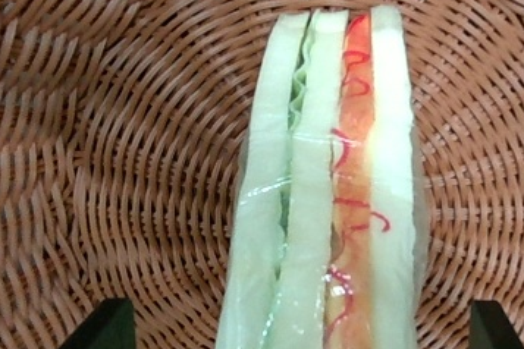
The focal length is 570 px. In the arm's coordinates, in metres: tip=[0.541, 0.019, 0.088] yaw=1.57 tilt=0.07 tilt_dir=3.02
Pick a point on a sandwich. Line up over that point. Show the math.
Sandwich: at (325, 252)
Going straight down, the gripper lands at: (306, 308)
Error right in the picture ≈ 0.006 m
Error up in the picture ≈ 0.020 m
Picture right, in the arm's axes = (cos(yaw), sin(yaw)) = (cos(1.57), sin(1.57)) = (0.001, 1.000)
Picture up, in the arm's axes = (-sin(yaw), cos(yaw)) = (-1.000, 0.001)
Move = error right * picture right + error up * picture up = 0.006 * (0.001, 1.000) + 0.020 * (-1.000, 0.001) = (-0.020, 0.006) m
New position = tip + move = (0.541, 0.019) + (-0.020, 0.006) = (0.521, 0.025) m
Distance to move = sqrt((-0.020)^2 + 0.006^2) = 0.021 m
Lined up before the move (within 0.02 m)? 0.021 >= 0.02, so no
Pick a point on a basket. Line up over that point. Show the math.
Basket: at (96, 103)
Going straight down, the gripper lands at: (306, 308)
Error right in the picture ≈ -0.090 m
Error up in the picture ≈ 0.056 m
Picture right, in the arm's axes = (cos(yaw), sin(yaw)) = (cos(1.57), sin(1.57)) = (0.001, 1.000)
Picture up, in the arm's axes = (-sin(yaw), cos(yaw)) = (-1.000, 0.001)
Move = error right * picture right + error up * picture up = -0.090 * (0.001, 1.000) + 0.056 * (-1.000, 0.001) = (-0.056, -0.090) m
New position = tip + move = (0.541, 0.019) + (-0.056, -0.090) = (0.485, -0.071) m
Distance to move = sqrt((-0.056)^2 + (-0.090)^2) = 0.106 m
Lined up before the move (within 0.02 m)? 0.106 >= 0.02, so no
